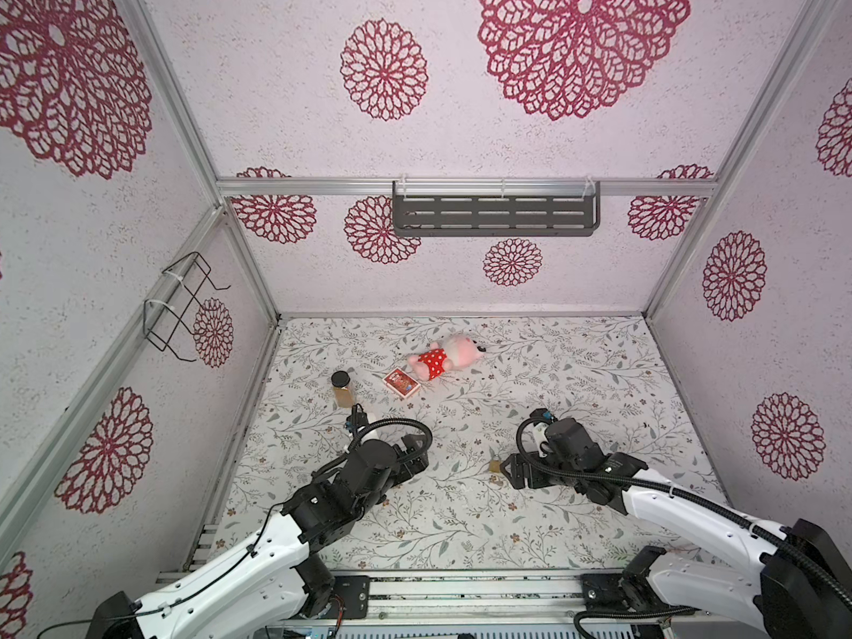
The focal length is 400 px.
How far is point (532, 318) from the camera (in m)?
1.23
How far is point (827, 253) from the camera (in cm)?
70.6
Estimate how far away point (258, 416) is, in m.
1.01
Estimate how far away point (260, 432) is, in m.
0.98
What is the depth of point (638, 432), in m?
0.98
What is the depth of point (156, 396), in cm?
78.1
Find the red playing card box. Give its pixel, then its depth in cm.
(400, 382), 105.5 cm
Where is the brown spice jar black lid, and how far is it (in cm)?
(344, 395), 98.0 cm
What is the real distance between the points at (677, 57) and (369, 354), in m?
0.95
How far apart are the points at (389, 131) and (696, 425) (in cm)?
104.5
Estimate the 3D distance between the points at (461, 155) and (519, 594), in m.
0.94
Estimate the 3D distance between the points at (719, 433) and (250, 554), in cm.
104.2
